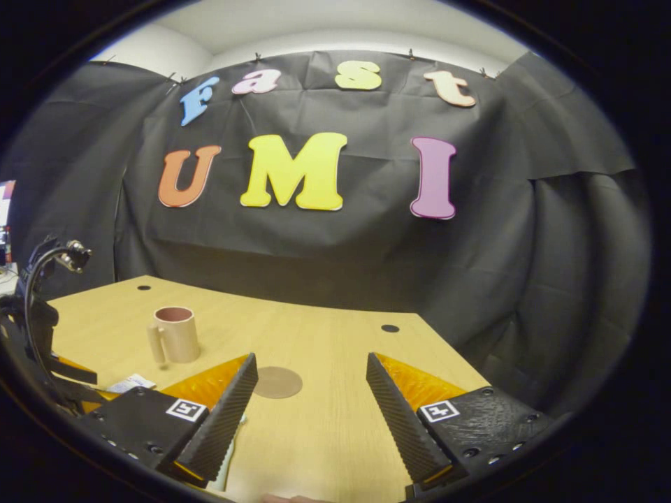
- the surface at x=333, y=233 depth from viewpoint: 71.7 cm
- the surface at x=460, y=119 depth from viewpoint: 64.2 cm
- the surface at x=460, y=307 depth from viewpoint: 70.0 cm
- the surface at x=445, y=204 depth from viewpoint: 66.1 cm
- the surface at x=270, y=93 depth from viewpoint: 74.0 cm
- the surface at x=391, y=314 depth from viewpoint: 71.8 cm
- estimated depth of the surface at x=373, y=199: 69.7 cm
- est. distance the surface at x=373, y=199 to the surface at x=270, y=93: 74.2 cm
